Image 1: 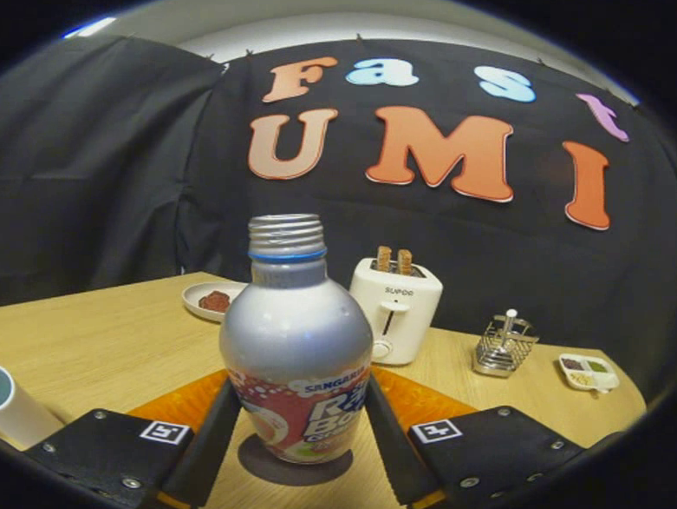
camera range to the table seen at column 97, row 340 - 27.7 centimeters
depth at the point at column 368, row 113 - 72.4 centimeters
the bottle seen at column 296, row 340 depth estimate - 9.0 centimeters
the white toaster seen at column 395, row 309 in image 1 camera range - 39.8 centimeters
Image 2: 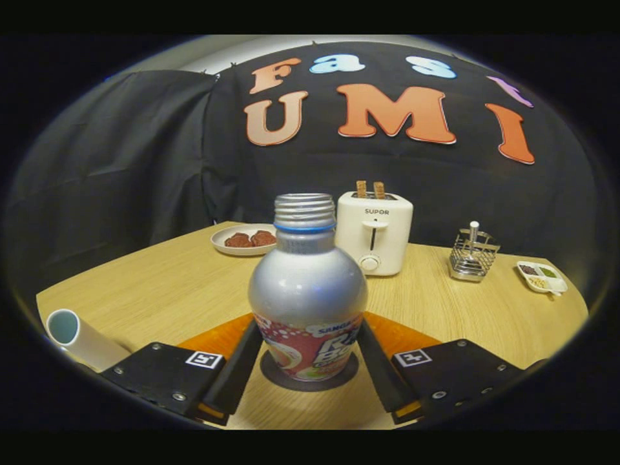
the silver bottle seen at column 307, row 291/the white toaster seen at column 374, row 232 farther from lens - the white toaster
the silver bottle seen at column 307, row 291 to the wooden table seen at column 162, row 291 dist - 35.9 centimeters
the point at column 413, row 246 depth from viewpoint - 52.4 centimeters
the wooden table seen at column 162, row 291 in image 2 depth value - 30.7 centimeters
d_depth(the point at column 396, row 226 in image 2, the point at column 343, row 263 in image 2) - 25.2 centimeters
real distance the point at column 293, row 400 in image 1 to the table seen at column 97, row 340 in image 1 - 37.9 centimeters
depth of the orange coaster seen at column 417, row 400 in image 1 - 10.2 centimeters
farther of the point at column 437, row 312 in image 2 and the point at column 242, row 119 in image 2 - the point at column 242, row 119 in image 2
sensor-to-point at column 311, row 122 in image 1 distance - 78.8 centimeters
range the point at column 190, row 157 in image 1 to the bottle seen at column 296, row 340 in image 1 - 104.6 centimeters
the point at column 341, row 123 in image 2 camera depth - 63.2 centimeters
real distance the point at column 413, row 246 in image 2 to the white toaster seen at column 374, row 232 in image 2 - 23.8 centimeters
